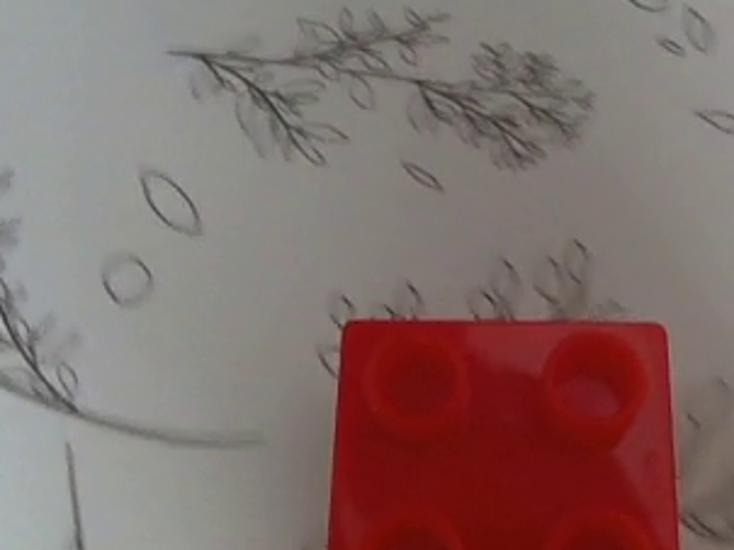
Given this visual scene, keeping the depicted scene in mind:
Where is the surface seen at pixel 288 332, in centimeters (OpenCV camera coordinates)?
(-0.9, 0.7, 11.4)

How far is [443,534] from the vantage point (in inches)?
3.12

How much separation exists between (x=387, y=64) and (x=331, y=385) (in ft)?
0.147

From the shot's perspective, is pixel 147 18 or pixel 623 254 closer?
pixel 623 254

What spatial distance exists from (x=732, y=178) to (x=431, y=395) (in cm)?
5.5

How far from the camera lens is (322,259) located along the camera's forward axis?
0.118 meters

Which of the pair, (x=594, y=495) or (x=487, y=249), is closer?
(x=594, y=495)

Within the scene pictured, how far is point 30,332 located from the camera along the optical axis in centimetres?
11.8

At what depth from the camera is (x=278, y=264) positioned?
0.118m

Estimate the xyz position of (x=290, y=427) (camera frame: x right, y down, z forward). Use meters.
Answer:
(-0.009, 0.017, 0.109)

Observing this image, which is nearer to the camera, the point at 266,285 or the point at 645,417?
the point at 645,417

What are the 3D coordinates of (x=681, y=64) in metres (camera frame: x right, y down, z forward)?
(0.042, -0.028, 0.123)

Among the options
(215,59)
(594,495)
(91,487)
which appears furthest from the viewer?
(215,59)

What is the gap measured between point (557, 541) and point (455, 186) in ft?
0.176

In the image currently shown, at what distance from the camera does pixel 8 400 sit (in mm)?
115

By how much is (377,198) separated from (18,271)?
1.77 inches

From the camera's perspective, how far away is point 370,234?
4.65 inches

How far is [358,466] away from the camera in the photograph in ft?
0.273

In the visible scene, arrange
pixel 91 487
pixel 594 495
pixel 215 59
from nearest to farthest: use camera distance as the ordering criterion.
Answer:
pixel 594 495 → pixel 91 487 → pixel 215 59

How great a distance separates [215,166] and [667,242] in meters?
0.057

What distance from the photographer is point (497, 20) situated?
129 mm

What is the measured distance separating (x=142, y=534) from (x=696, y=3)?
9.7 centimetres

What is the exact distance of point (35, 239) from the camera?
0.123m
